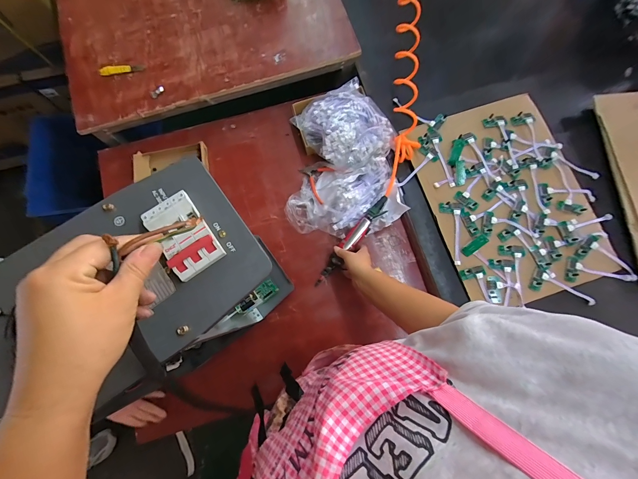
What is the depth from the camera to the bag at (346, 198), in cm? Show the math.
Edge pixels: (285, 214), (399, 190)
Real size across the view ≈ 30.9 cm
Apparent size = √((399 − 285)² + (214 − 190)²) = 116 px
Focal length ≈ 280 px
Depth = focal length × real size / apparent size = 280 × 30.9 / 116 = 74.6 cm
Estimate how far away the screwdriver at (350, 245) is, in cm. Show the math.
Edge pixels: (387, 196), (316, 286)
Real size across the view ≈ 29.3 cm
Apparent size = √((387 − 316)² + (286 − 196)²) = 115 px
Depth = focal length × real size / apparent size = 280 × 29.3 / 115 = 71.3 cm
